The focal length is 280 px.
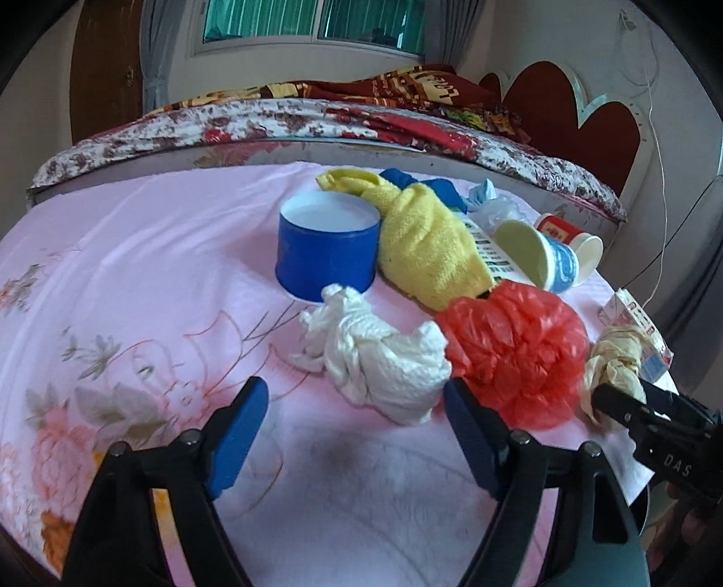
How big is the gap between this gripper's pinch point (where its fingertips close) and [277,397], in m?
0.041

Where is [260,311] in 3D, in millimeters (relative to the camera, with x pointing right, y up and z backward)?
(-61, -2, -174)

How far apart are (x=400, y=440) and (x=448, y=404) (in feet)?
0.121

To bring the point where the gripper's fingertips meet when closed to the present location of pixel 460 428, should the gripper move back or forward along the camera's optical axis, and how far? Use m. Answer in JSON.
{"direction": "back", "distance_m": 0.040}

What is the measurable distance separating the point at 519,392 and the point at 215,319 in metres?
0.181

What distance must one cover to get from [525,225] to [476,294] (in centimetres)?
8.4

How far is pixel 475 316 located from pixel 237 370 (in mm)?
128

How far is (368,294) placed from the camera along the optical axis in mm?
200

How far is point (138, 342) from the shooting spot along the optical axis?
0.455 ft

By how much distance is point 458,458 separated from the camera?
0.393 feet

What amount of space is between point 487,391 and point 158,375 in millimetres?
179

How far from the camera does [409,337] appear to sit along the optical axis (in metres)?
0.115

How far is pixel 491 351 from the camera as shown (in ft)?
0.393

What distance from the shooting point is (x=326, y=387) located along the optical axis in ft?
0.468

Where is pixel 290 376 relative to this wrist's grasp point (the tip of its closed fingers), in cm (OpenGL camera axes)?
(-3.4, -0.2, -1.3)

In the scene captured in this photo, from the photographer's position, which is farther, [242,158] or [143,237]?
[242,158]

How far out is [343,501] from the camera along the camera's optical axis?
0.101 metres

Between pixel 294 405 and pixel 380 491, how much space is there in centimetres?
6.0

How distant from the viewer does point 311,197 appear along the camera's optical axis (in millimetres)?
195

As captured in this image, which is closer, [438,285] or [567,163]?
[438,285]

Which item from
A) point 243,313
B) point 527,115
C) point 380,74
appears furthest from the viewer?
point 380,74

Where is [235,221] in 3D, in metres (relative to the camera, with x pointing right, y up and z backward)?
(-0.121, 0.088, -0.253)

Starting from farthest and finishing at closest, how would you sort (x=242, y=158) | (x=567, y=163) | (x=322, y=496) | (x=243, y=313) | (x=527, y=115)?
(x=527, y=115) > (x=567, y=163) > (x=242, y=158) > (x=243, y=313) > (x=322, y=496)

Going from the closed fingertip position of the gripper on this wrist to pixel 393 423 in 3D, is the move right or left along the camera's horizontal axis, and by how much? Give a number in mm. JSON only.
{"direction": "right", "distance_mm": 20}

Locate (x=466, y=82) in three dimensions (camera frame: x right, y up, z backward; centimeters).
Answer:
(59.5, 120.1, -101.2)

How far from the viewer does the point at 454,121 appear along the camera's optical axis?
1045 millimetres

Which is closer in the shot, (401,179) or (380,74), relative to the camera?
(401,179)
